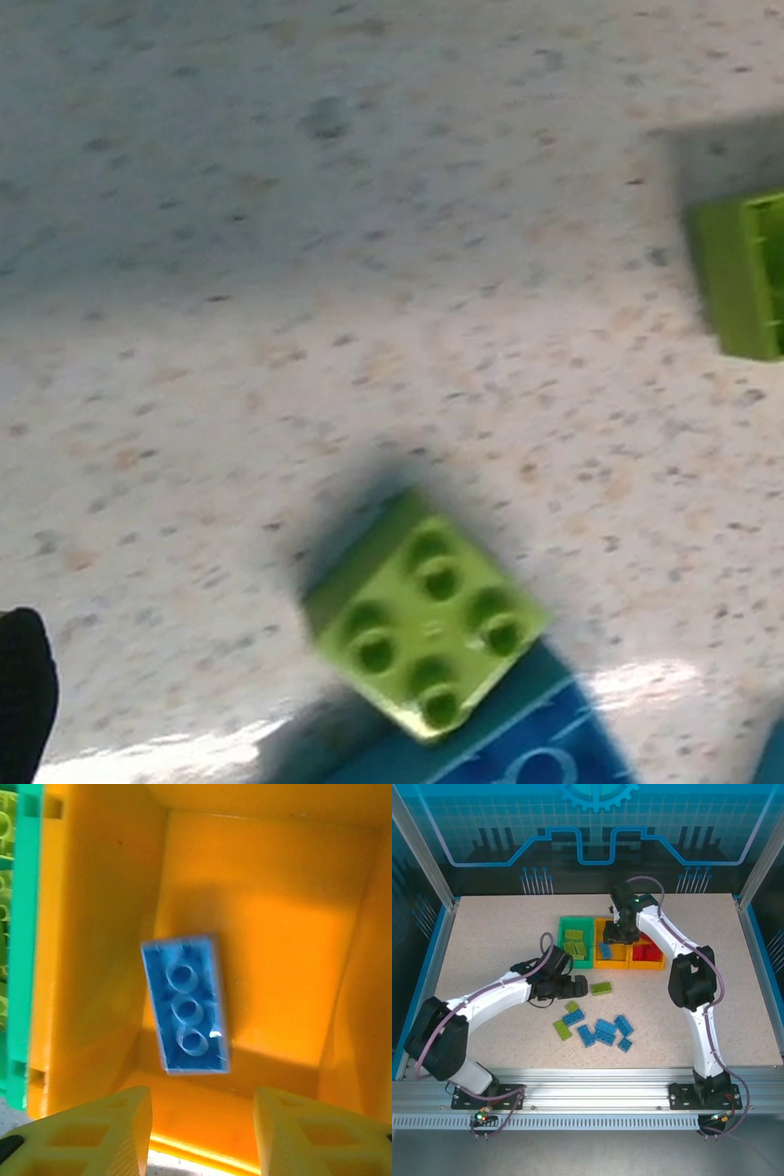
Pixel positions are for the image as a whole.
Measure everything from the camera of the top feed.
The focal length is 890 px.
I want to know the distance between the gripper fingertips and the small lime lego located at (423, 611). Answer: My estimate: 6.5 centimetres.
